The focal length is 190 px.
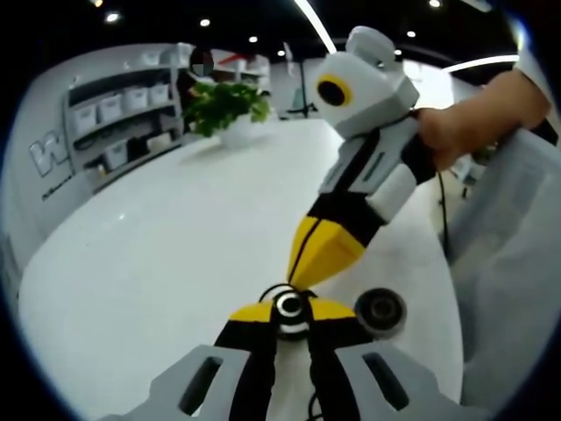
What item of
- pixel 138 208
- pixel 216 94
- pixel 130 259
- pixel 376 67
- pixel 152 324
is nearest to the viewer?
pixel 376 67

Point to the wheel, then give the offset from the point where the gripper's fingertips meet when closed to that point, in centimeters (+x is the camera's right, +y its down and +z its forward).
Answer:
(289, 307), offset (-0.1, 0.8, 0.7)

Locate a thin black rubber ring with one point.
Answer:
(273, 292)

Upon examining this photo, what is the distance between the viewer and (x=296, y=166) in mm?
418

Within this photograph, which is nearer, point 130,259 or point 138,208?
point 130,259

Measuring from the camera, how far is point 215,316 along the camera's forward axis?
0.133m

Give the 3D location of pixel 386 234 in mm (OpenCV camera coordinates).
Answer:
(120, 23, 200)

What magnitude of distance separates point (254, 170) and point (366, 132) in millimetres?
325

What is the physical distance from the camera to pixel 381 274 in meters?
0.155

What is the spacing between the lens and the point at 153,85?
5.296 ft

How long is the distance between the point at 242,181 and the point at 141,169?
0.754 m

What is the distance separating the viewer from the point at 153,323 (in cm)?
12.0

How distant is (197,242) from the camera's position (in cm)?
21.8

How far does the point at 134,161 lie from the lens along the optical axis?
1467 millimetres

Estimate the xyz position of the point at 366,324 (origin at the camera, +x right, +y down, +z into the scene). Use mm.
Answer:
(54, 73, 102)

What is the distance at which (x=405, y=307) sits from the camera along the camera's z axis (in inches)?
4.11

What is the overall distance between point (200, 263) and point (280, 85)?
17.404ft

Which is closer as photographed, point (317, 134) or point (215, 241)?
point (215, 241)

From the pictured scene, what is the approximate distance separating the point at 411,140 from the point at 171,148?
8.753ft
